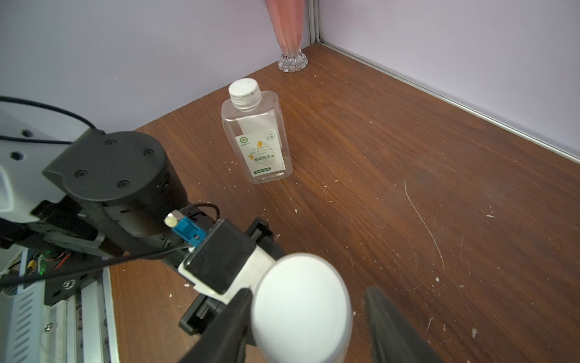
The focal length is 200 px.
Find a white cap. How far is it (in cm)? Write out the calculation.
Pixel: (244, 92)
Opposite edges: (240, 79), (250, 109)
Apparent size = sqrt((250 - 240)^2 + (109 - 79)^2) = 32 px
Actual size ≈ 4.2 cm
Distance from the camera = focal length * actual size / apparent size = 200 * 4.2 / 32 = 26.2 cm
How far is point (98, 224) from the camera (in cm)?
14.9
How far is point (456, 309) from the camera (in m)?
0.247
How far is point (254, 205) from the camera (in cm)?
35.5
